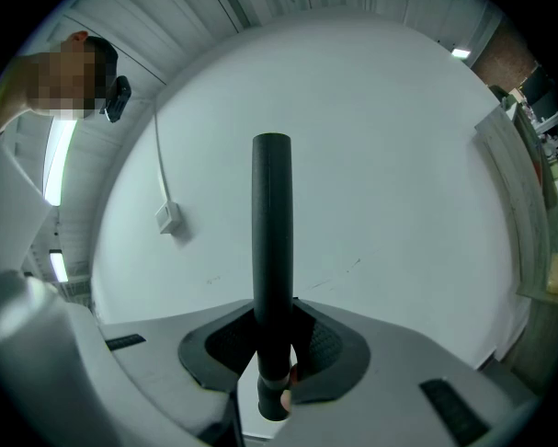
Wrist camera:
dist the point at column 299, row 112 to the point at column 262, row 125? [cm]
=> About 11.5 cm
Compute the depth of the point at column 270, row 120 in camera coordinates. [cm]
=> About 36.4 cm
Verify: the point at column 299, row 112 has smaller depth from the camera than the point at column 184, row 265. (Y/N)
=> Y
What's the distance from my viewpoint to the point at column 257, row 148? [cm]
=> About 8.4 cm
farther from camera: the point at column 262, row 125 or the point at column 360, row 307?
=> The point at column 262, row 125
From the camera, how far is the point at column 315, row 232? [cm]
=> About 31.5 cm
